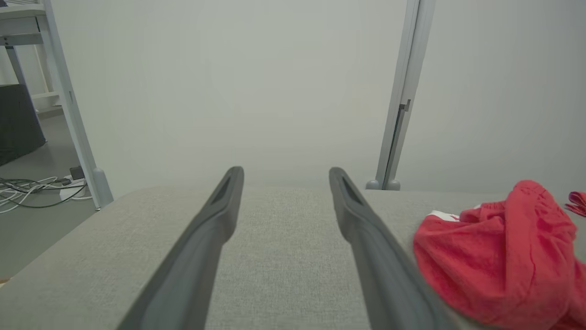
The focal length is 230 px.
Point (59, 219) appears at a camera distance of 0.856 meters.
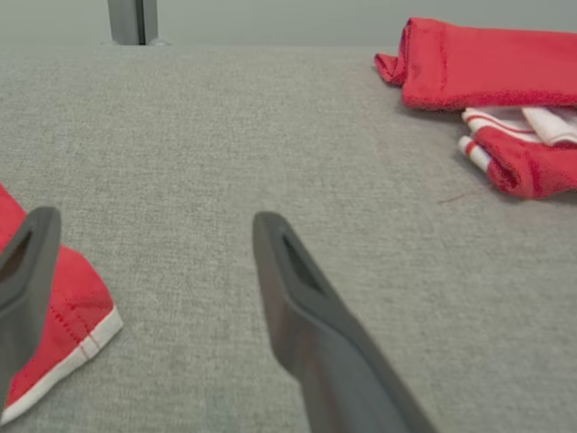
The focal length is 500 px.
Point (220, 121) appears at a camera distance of 0.263 meters.
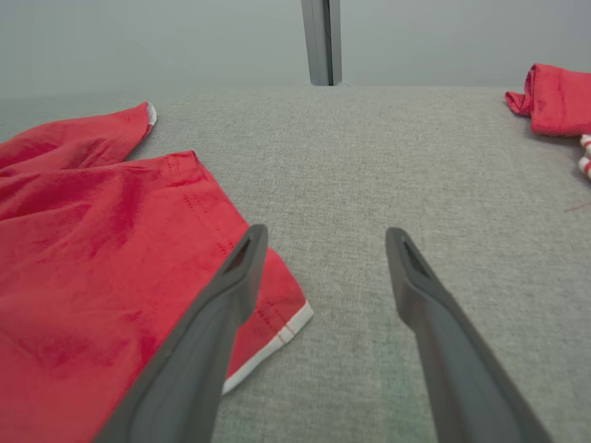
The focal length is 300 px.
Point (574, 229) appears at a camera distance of 0.137 meters.
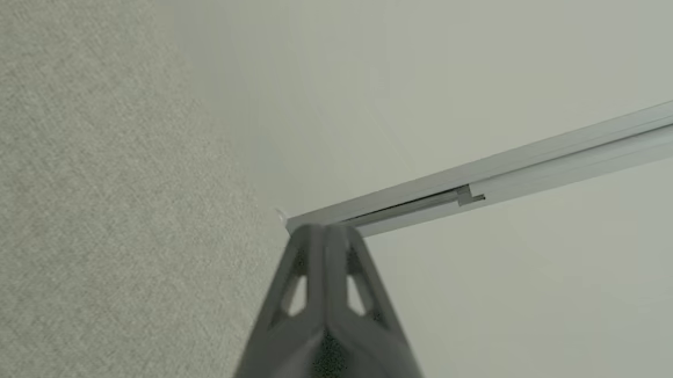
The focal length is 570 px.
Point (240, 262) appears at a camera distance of 0.341 meters.
